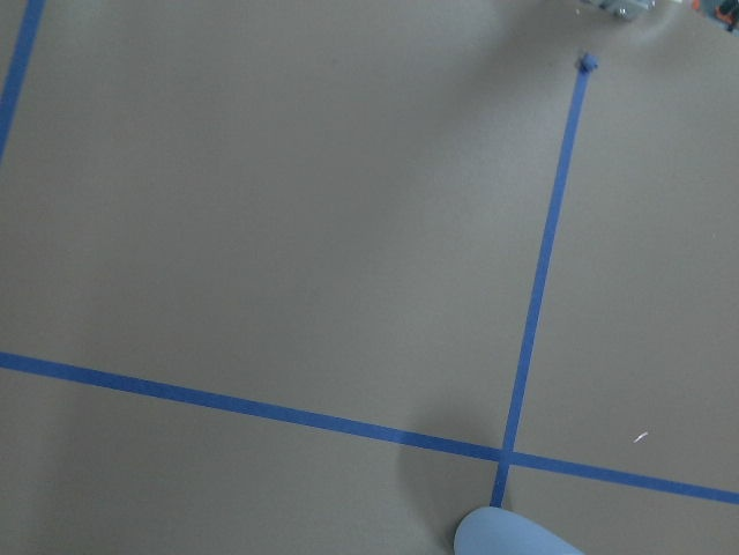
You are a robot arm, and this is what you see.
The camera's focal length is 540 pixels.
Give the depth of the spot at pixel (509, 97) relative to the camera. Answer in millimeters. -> 427 millimeters
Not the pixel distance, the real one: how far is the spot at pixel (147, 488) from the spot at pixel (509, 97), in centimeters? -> 39.3 centimeters
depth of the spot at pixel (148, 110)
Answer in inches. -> 14.4 inches
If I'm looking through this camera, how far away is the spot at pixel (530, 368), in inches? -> 16.9 inches
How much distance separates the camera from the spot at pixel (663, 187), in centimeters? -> 45.8 centimeters
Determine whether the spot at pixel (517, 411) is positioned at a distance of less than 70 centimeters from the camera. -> yep
